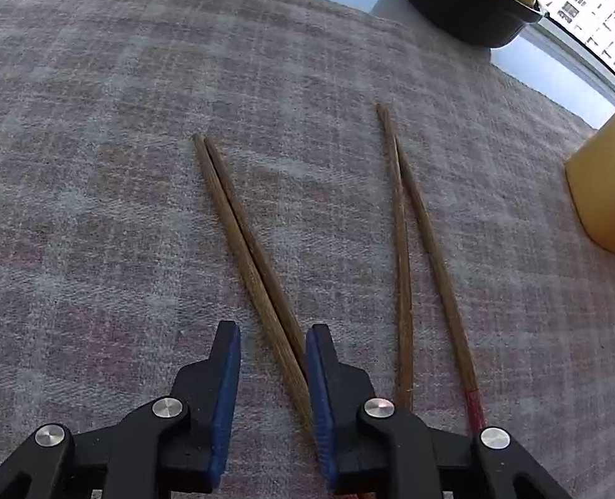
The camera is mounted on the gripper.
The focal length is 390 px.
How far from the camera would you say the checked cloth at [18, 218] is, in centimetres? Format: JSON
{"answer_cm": 13.2}
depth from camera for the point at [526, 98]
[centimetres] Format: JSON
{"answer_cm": 32.9}
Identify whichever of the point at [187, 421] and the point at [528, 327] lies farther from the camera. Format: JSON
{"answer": "point at [528, 327]"}
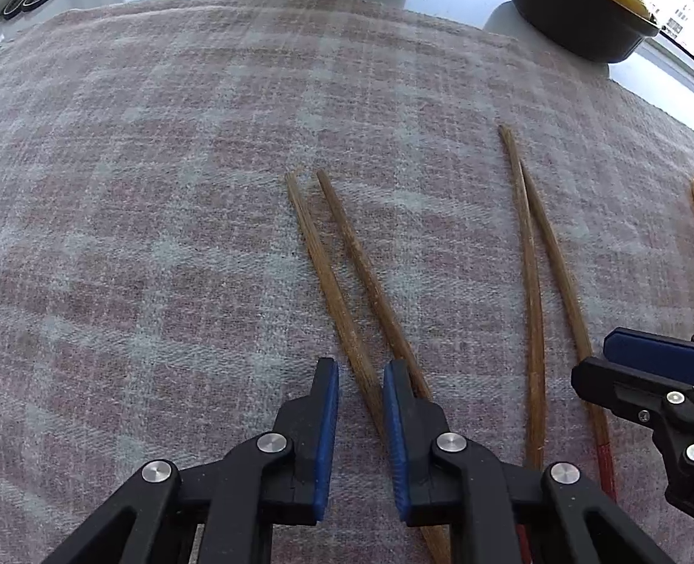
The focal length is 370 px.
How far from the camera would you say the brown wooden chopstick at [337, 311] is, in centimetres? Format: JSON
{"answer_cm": 13.7}
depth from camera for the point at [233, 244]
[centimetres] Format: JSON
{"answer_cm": 14.4}
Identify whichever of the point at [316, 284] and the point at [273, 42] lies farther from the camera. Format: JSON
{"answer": "point at [273, 42]"}
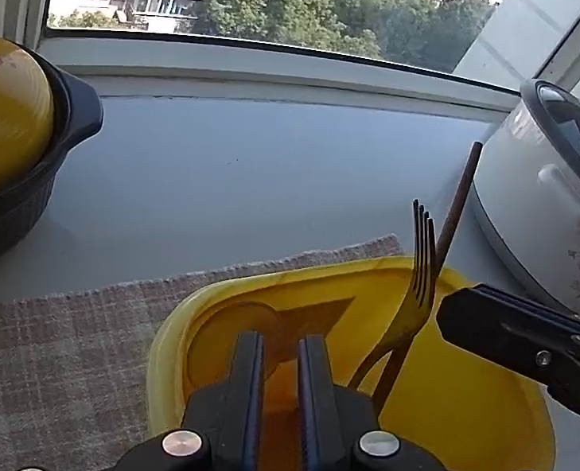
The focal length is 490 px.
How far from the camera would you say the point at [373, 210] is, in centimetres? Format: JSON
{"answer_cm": 45.5}
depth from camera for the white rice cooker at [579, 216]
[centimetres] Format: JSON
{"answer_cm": 37.7}
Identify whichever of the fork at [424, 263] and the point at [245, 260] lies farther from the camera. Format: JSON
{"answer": "point at [245, 260]"}
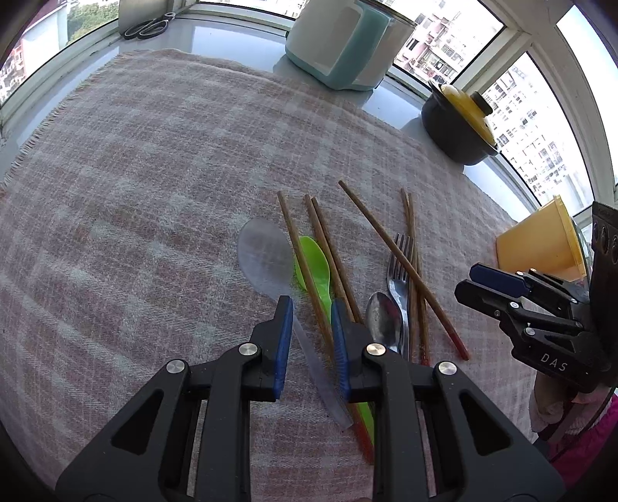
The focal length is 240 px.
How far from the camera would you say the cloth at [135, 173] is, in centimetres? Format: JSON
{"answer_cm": 14.3}
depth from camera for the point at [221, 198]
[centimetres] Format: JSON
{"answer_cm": 16.3}
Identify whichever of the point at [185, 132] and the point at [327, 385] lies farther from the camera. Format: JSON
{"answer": "point at [185, 132]"}
